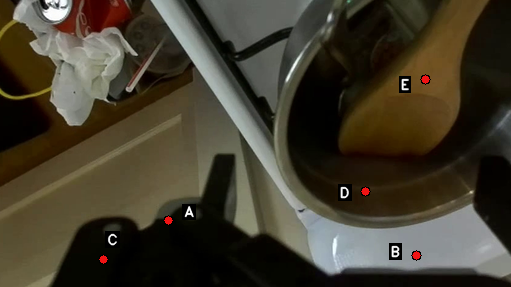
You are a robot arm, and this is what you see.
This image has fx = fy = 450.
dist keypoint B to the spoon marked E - 19.8 cm
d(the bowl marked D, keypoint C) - 21.7 cm
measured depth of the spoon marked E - 23.4 cm
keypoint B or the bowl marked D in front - The bowl marked D
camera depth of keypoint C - 9.9 cm
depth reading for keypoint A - 11.5 cm
